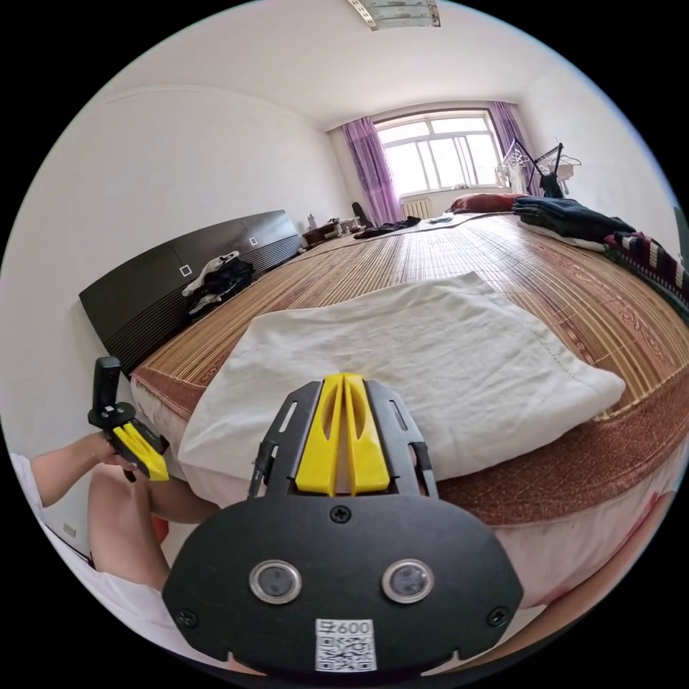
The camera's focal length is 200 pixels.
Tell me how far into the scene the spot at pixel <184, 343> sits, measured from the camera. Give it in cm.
71.8
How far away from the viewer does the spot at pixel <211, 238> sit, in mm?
1496
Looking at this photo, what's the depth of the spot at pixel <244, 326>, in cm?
59.5
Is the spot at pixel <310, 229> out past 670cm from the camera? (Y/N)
N.
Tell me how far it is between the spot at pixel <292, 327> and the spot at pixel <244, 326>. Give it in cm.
31.1
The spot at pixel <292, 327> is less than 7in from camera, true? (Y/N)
N.
